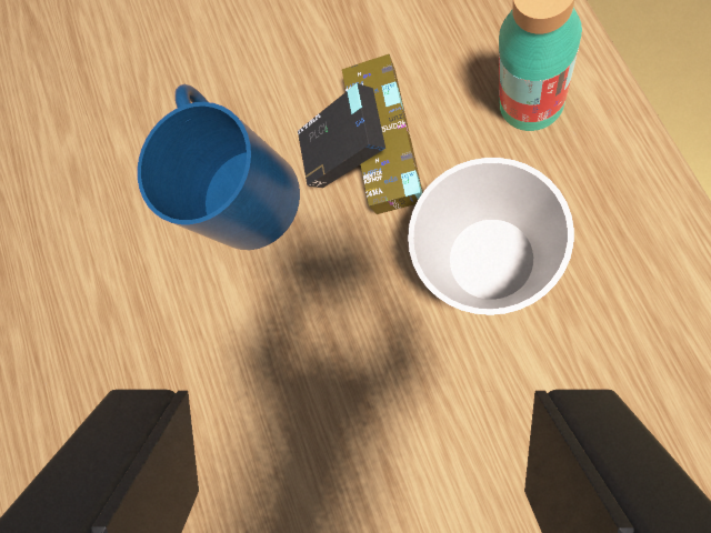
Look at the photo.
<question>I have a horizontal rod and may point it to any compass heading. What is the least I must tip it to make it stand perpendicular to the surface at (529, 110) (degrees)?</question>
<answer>0°</answer>
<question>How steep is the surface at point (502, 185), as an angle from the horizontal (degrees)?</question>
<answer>80°</answer>
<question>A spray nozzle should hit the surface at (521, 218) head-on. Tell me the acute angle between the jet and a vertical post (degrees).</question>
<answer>80°</answer>
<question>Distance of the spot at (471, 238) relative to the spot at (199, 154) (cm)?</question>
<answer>21.2 cm</answer>
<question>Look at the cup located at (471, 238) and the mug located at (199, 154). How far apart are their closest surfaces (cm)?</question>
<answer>10.7 cm</answer>
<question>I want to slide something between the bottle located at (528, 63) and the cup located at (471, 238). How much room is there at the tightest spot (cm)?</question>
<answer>5.2 cm</answer>
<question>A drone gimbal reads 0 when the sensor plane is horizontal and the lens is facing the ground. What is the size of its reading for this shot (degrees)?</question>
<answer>18°</answer>
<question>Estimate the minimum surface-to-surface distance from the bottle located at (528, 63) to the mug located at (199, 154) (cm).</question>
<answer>15.9 cm</answer>
